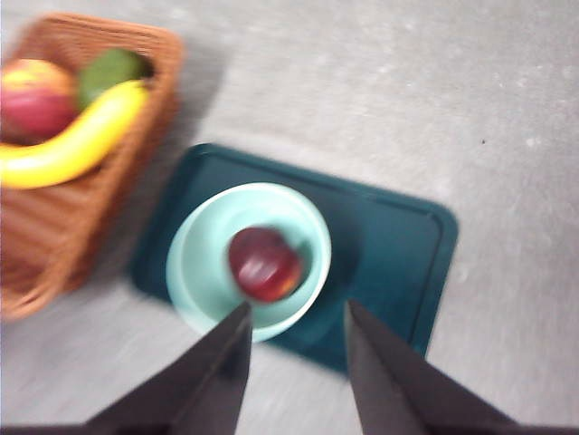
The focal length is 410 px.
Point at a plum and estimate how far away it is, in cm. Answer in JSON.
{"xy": [264, 263], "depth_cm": 29.8}
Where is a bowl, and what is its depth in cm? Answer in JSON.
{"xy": [204, 263], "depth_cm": 33.3}
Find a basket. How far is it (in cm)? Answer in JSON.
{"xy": [54, 227], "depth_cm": 40.4}
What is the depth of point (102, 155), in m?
0.388
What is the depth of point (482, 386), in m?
0.301
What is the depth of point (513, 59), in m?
0.397
